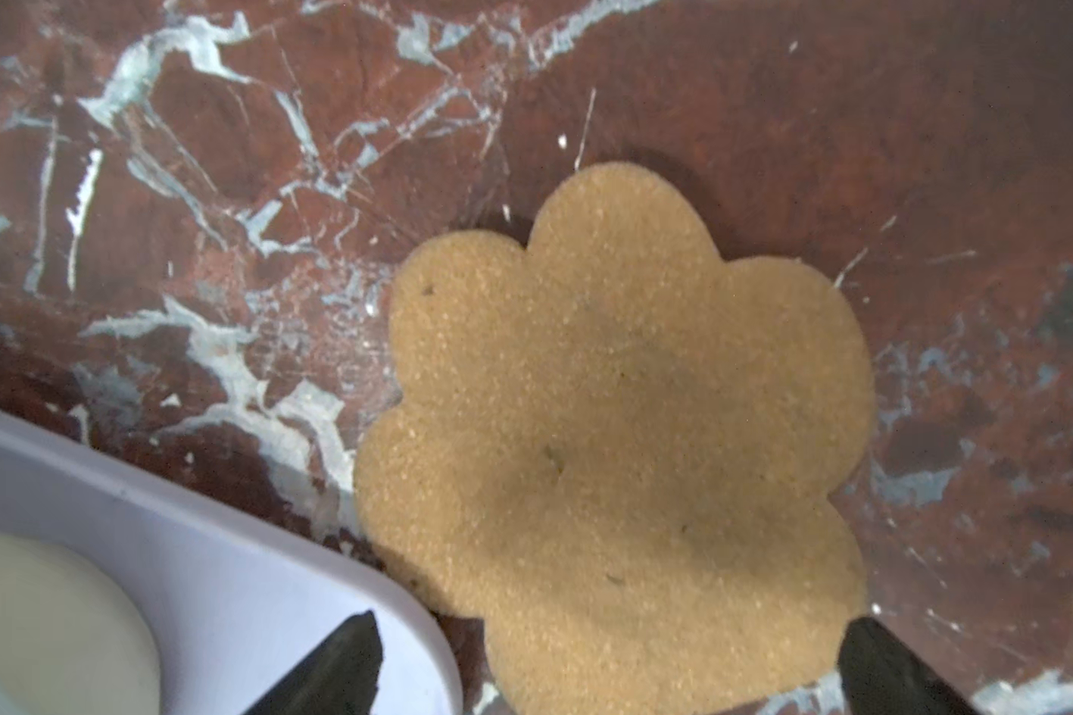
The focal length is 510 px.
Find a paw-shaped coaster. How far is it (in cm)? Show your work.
Pixel: (619, 441)
Opposite edges: (363, 527), (872, 374)
Size in the image = √((872 - 363)² + (527 - 374)²) = 531 px
True size ≈ 12.0 cm
Distance = focal length × true size / size in the image = 510 × 12.0 / 531 = 11.5 cm
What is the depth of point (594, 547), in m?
0.121
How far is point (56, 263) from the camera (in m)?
0.121
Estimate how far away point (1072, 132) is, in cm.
10.3
